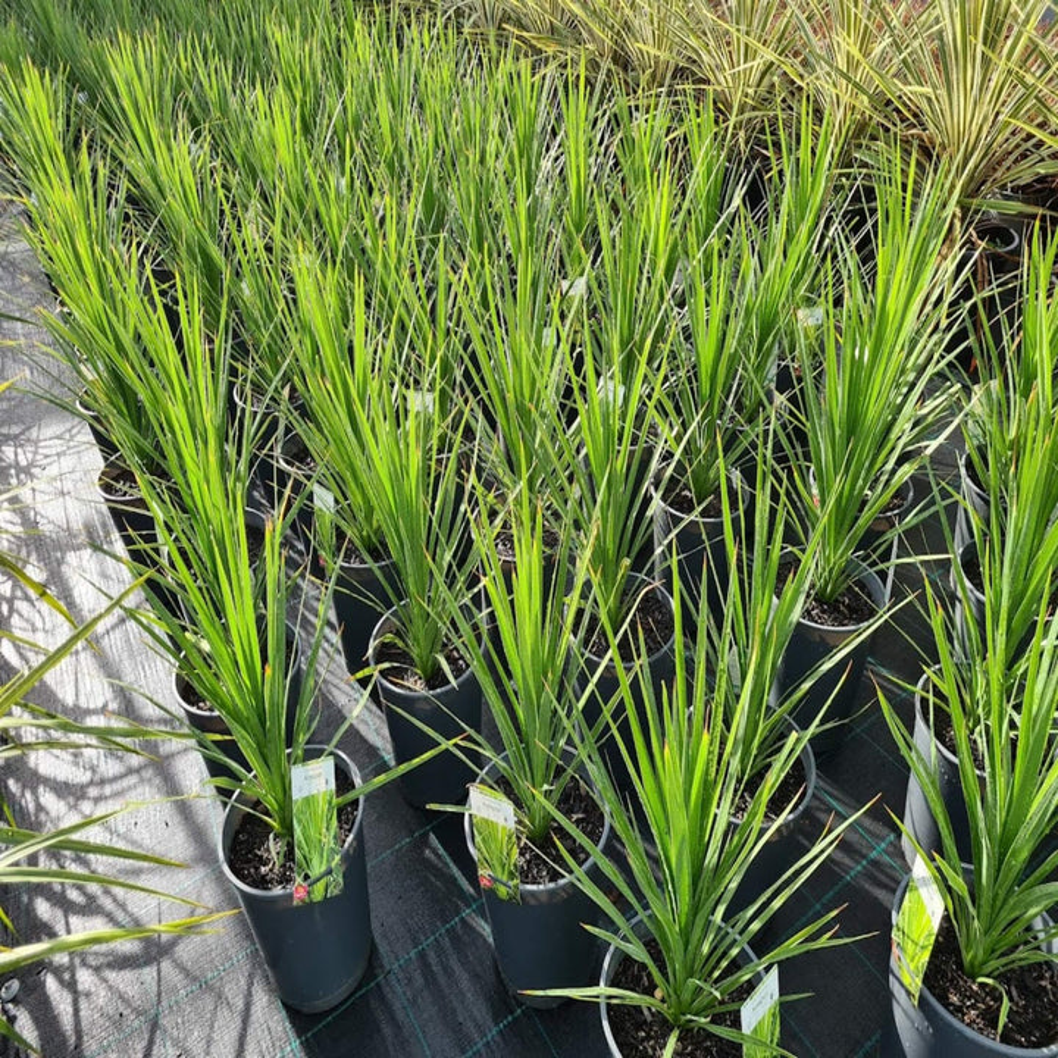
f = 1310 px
In terms of depth, which comes first from the camera: the plant label tag located at (917, 927) or the potted plant located at (869, 431)? Reply in plain English. The plant label tag is in front.
Please report the distance between the lens and the pot rim located at (241, 807). In cm, please. Roughly is fine. Reply in plain English. Depth: 115 cm.
the depth at the cordyline plant located at (227, 572) (cm)? Roughly is fine. Reply in plain English. 119 cm, roughly.
what is distance between the plastic nursery pot located at (307, 927) and the potted plant located at (869, 431)
In cm, please. Roughly is fine. Reply in plain English. The distance is about 69 cm.
What is the distance between the pot rim located at (241, 807) and the cordyline plant located at (227, 572), measured point to point (cm)? Roughly is fine. Reply in plain English. Roughly 21 cm.
Point (773, 284) or the plastic nursery pot located at (307, 927), farther from camera? Reply in plain English. Point (773, 284) is deeper.
